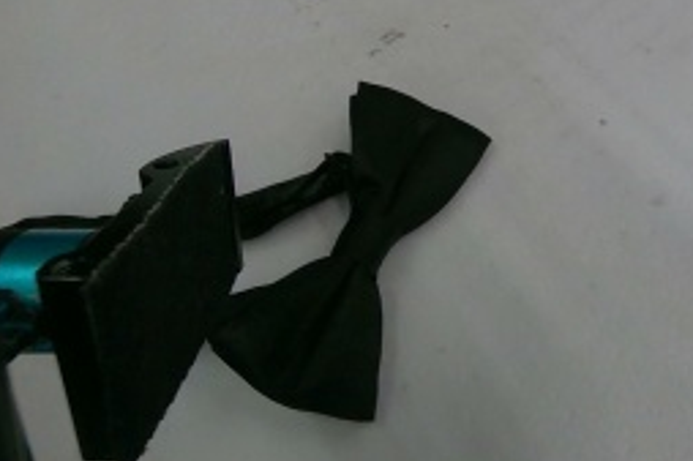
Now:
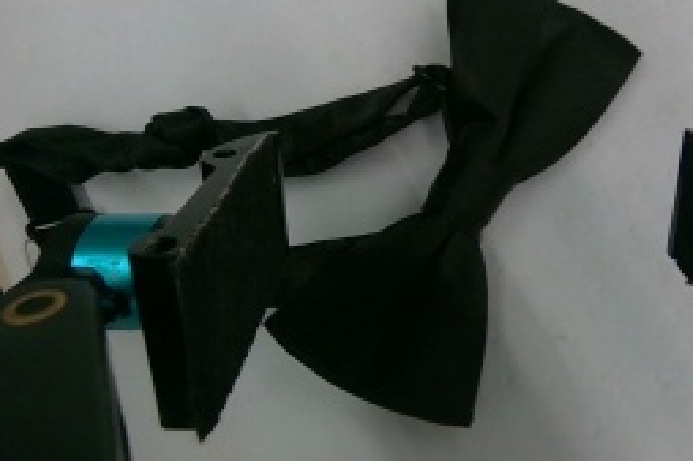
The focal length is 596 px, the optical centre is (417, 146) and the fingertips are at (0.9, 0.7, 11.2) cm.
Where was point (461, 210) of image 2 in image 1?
[358, 248]
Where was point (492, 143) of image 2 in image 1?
[381, 202]
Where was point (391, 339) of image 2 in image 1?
[307, 348]
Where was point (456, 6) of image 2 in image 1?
[355, 112]
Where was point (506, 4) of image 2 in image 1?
[391, 109]
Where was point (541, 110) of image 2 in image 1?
[418, 179]
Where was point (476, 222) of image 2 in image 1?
[372, 261]
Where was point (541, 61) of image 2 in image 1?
[419, 146]
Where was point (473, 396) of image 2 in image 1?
[375, 398]
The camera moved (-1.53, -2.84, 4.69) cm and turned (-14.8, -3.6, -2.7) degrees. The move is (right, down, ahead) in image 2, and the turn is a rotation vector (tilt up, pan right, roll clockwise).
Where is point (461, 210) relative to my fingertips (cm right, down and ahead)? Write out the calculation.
Match in image 1: (358, 248)
Lens distortion: small
Corrected for the turn = (358, 248) rotated by (14.8, 3.6, 2.7) degrees = (395, 91)
Parallax in y = 91 - 210 = -119 px
Pixels from centre = 91 - 146 = -55 px
Depth = (focal length * move down - pixels from centre * move ahead) / parallax = (596 * (-2.84) - (-55) * 4.69) / (-119) = (-1692.64 - (-257.95)) / (-119) = -1434.69 / (-119) = 12.1 cm
Right of the camera = (x - centre x) * depth / focal length = (461 - 417) * 12.1 / 596 = 0.9 cm
Down from the camera = (y - centre y) * depth / focal length = (210 - 146) * 12.1 / 596 = 1.3 cm
Offset = (right, down, depth) - fingertips = (0.9, 1.3, 12.1) - (0.9, 0.7, 11.2) = (0.0, 0.6, 0.9) cm
If I closed now, would that point be between the fingertips? maybe
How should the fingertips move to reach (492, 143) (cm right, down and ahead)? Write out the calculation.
Match in image 1: (381, 202)
Lens distortion: small
Corrected for the turn = (381, 202) rotated by (14.8, 3.6, 2.7) degrees = (420, 46)
Parallax in y = 46 - 143 = -97 px
Pixels from centre = 46 - 146 = -100 px
Depth = (focal length * move down - pixels from centre * move ahead) / parallax = (596 * (-2.84) - (-100) * 4.69) / (-97) = (-1692.64 - (-469)) / (-97) = -1223.64 / (-97) = 12.6 cm
Right of the camera = (x - centre x) * depth / focal length = (492 - 417) * 12.6 / 596 = 1.6 cm
Down from the camera = (y - centre y) * depth / focal length = (143 - 146) * 12.6 / 596 = -0.1 cm
Offset = (right, down, depth) - fingertips = (1.6, -0.1, 12.6) - (0.9, 0.7, 11.2) = (0.7, -0.8, 1.4) cm
If I closed now, would that point be between the fingertips? no
